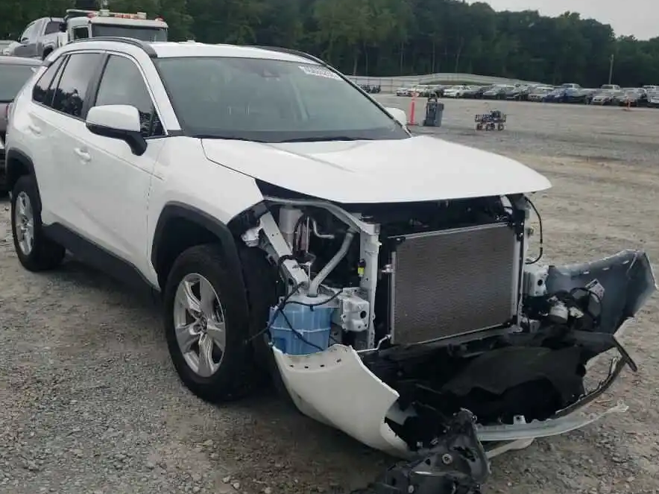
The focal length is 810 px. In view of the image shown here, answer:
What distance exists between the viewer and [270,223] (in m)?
3.71

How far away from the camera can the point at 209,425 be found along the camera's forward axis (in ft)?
13.6

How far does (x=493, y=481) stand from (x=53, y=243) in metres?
4.14

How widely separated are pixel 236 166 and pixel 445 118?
1149 inches

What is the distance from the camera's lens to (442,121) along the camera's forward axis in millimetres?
29876

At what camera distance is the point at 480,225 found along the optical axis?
3.88 m

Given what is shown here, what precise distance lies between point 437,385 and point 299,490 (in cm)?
78

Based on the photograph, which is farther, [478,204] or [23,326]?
[23,326]

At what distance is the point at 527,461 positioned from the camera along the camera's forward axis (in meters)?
4.00

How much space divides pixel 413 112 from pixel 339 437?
24.3m

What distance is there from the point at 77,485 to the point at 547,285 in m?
2.59

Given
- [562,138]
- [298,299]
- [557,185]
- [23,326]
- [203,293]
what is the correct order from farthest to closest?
1. [562,138]
2. [557,185]
3. [23,326]
4. [203,293]
5. [298,299]

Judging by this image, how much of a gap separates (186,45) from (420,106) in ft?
122

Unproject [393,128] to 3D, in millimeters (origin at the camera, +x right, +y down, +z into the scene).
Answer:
(414, -766, 5260)

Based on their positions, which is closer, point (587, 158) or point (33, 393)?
point (33, 393)

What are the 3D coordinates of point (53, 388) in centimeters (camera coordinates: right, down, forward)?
(-158, 81, 453)

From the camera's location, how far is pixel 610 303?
4.44m

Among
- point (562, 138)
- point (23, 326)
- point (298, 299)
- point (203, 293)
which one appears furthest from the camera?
point (562, 138)

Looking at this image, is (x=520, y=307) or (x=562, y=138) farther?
(x=562, y=138)

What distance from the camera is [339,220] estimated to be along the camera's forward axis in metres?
3.70

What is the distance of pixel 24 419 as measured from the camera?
4145 mm

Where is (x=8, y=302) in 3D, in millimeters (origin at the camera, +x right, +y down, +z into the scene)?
(-2430, 424, 5962)

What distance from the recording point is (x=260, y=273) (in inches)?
150
